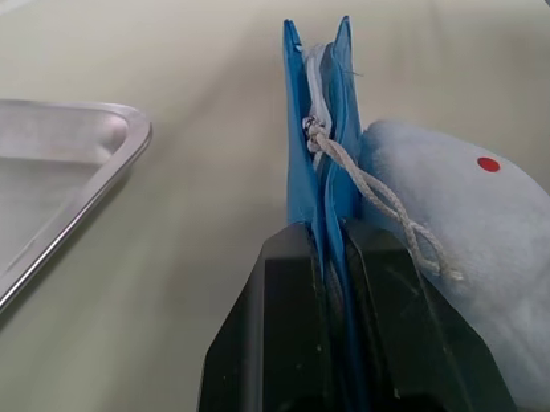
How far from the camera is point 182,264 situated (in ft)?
0.705

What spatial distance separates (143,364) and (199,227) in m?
0.073

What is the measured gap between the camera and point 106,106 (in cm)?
28.5

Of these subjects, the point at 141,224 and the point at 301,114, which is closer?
the point at 301,114

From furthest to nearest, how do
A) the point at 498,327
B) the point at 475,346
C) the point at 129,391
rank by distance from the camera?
1. the point at 129,391
2. the point at 498,327
3. the point at 475,346

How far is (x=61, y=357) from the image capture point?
7.26 inches

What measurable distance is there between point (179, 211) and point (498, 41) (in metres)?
0.272

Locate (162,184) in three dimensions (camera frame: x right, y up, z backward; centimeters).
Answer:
(-5.8, 1.1, -26.9)

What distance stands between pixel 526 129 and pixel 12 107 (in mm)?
287

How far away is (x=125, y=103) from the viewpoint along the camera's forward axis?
1.188 feet

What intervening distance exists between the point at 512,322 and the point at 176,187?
0.182 metres

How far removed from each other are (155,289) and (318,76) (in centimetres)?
11.5

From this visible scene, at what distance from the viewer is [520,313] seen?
12.0 centimetres

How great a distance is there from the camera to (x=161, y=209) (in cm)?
24.9

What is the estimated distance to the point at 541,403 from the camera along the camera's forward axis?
12.9cm

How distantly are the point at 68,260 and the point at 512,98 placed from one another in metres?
0.256

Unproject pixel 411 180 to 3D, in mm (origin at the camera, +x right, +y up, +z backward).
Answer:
(33, 6, -125)

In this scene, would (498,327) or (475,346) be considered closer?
(475,346)

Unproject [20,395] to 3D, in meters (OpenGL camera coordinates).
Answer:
(-0.085, -0.063, -0.174)

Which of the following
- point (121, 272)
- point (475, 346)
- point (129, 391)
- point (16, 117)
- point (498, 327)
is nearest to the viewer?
point (475, 346)

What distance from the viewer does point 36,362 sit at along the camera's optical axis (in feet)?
0.603

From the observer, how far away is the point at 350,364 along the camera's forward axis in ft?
0.229
